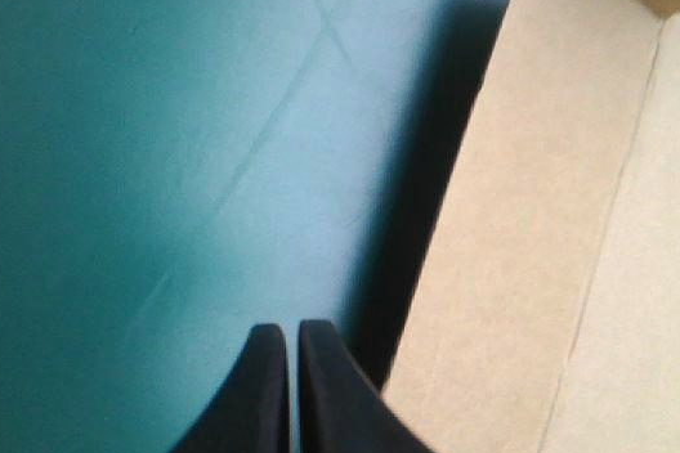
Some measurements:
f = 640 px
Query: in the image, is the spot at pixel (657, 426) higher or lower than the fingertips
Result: lower
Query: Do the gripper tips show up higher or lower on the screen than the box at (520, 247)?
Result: lower
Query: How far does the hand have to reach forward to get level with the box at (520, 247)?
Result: 15.0 cm
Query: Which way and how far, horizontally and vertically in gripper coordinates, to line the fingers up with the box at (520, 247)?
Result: 10.2 cm to the right, then 4.4 cm down
